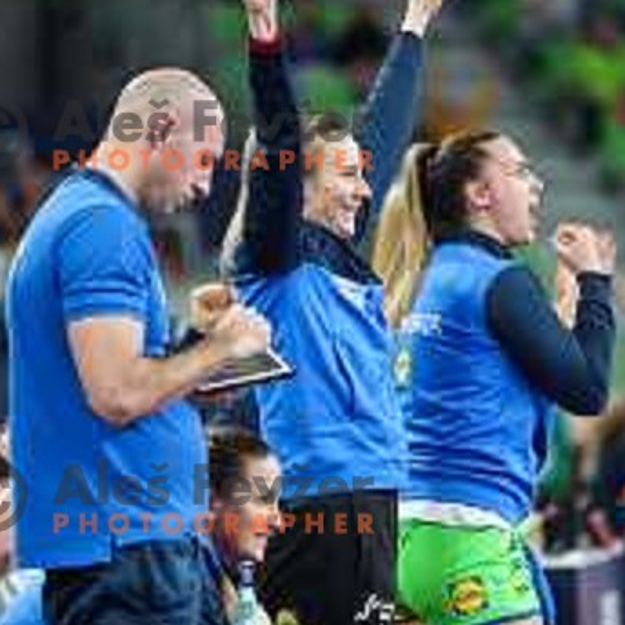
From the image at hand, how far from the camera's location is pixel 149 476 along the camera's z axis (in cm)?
1240

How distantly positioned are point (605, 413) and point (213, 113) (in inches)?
89.3

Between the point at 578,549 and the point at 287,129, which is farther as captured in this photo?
the point at 578,549

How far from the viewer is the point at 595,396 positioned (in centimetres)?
1372

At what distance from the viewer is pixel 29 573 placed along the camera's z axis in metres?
13.1

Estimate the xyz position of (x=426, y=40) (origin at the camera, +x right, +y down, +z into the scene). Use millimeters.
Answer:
(263, -629, 14940)

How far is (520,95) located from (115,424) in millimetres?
3552

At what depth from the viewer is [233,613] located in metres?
13.4

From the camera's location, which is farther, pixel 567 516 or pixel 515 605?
pixel 567 516

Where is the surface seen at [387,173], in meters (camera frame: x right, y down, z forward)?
(0.17, -0.31, 14.29)

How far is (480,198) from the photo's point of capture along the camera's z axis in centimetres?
1409

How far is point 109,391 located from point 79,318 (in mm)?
155

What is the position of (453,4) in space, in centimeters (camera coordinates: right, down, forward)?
(34, -74, 1559)

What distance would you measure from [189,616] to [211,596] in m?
0.42

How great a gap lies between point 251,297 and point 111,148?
909mm

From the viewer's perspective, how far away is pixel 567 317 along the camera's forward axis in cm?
1433

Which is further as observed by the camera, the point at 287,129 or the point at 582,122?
the point at 582,122

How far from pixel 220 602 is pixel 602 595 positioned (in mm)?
2843

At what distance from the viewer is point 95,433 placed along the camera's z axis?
1248 cm

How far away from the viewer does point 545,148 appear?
15472 millimetres

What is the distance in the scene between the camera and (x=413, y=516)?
13948 millimetres
